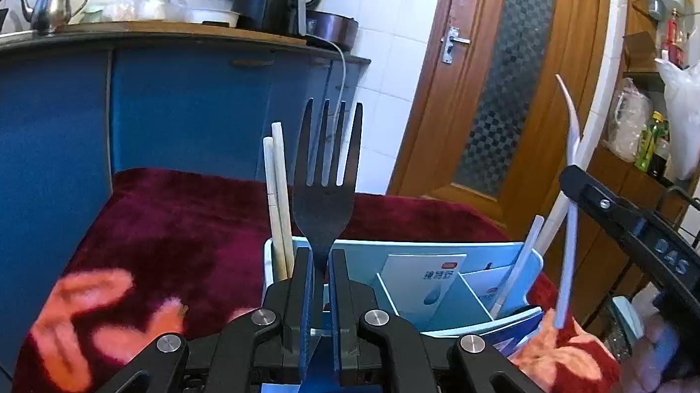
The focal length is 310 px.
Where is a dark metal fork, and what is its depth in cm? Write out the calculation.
Position in the image: (323, 208)
Opposite edges: (292, 190), (353, 197)
Size in pixels = √((353 − 292)² + (197 − 190)²) = 61 px
True size ≈ 2.4 cm
Distance from the camera = focal length × true size ÷ size in pixels = 310 × 2.4 ÷ 61 = 12.2 cm
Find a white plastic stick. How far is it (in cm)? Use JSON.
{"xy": [278, 259], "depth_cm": 14.1}
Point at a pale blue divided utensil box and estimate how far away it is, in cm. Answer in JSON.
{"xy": [460, 313], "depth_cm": 17.3}
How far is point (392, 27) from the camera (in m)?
1.323
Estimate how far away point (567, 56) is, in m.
1.001
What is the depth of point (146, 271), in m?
0.231
